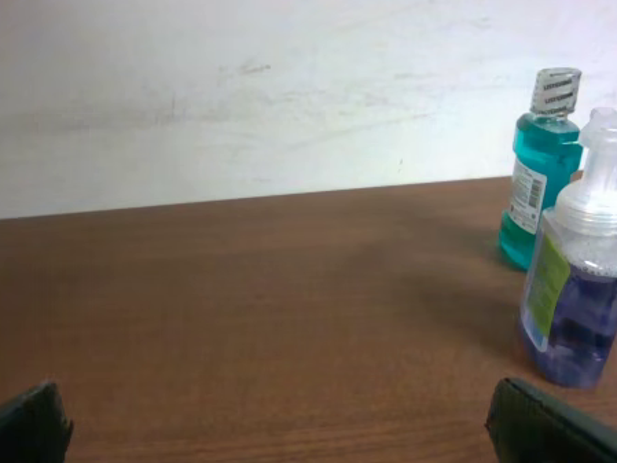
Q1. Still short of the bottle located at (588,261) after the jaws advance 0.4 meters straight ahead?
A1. no

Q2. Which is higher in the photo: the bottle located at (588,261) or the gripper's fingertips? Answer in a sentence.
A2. In the photo, the bottle located at (588,261) appears higher than the gripper's fingertips.

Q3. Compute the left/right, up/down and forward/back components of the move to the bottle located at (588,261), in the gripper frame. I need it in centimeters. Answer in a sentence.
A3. You'd move 18 centimeters to the right, 5 centimeters down and 16 centimeters forward.

